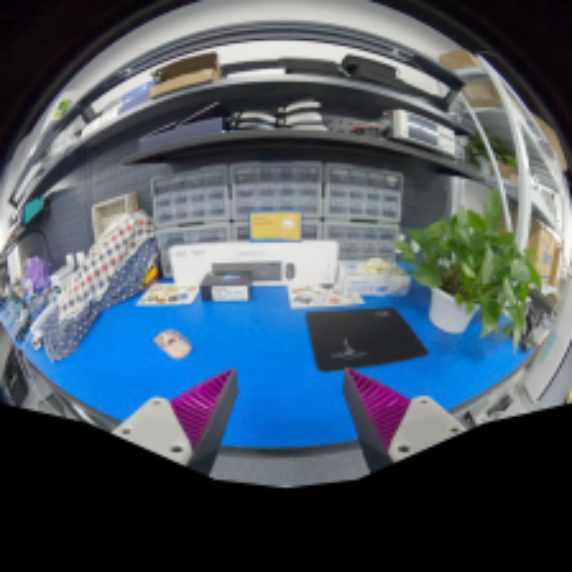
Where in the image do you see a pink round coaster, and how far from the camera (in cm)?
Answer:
No pink round coaster in view, so I can't say.
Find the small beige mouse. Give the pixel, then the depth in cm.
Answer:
(172,340), 43.9 centimetres
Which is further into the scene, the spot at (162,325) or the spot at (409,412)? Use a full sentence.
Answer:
Looking at the spot at (162,325) and the spot at (409,412), the one further back is the spot at (162,325).
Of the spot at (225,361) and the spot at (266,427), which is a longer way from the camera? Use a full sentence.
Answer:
Measured from the camera, the farther of the spot at (225,361) and the spot at (266,427) is the spot at (225,361).
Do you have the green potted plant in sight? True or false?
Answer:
True
